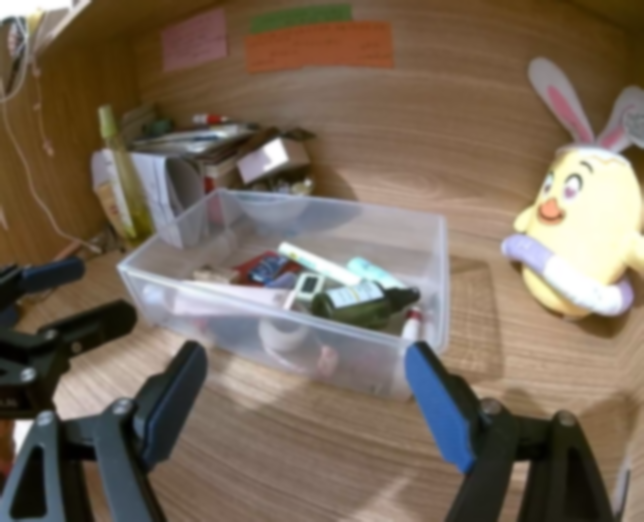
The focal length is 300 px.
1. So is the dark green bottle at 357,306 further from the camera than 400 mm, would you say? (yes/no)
No
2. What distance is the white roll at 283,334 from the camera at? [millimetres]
Approx. 181 mm
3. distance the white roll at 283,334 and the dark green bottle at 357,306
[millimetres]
Approx. 62 mm
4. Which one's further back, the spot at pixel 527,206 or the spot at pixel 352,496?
The spot at pixel 527,206
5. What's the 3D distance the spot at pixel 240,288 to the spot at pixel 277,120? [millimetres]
Approx. 275 mm
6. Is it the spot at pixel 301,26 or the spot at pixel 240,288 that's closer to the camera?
The spot at pixel 240,288
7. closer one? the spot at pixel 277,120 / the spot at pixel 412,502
The spot at pixel 412,502
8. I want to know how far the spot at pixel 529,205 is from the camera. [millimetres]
Approx. 316 mm
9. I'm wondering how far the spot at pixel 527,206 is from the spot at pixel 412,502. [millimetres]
Approx. 361 mm
